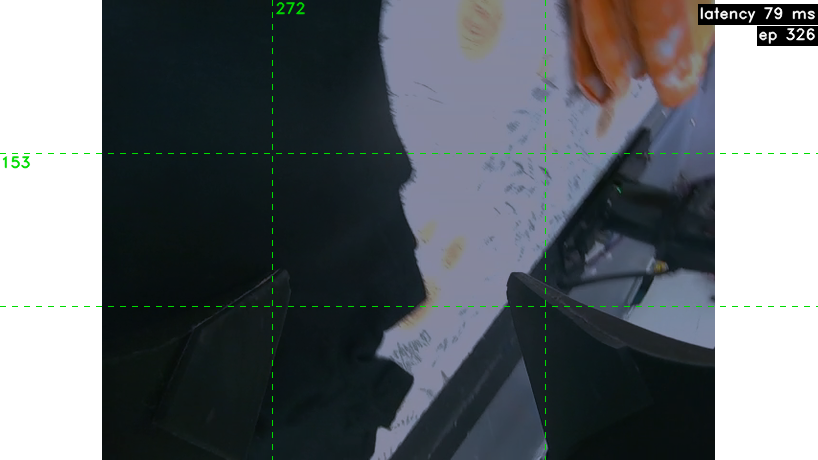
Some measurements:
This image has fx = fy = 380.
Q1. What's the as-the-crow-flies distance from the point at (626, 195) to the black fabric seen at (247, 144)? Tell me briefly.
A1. Roughly 39.6 cm in a straight line.

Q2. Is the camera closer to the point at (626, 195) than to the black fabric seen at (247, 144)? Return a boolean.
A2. false

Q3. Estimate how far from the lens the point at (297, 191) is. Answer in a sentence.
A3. Its depth is about 15.4 cm.

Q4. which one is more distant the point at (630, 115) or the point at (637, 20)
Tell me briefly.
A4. The point at (630, 115).

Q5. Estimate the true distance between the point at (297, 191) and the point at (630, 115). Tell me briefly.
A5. Somewhere around 38.8 cm.

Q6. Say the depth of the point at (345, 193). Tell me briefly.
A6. Close to 17.1 cm.

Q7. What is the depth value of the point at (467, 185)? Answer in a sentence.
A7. The point at (467, 185) sits about 24.1 cm away.

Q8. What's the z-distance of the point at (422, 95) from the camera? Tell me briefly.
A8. About 18.8 cm.

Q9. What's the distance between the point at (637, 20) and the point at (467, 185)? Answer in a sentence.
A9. The distance is about 15.4 cm.

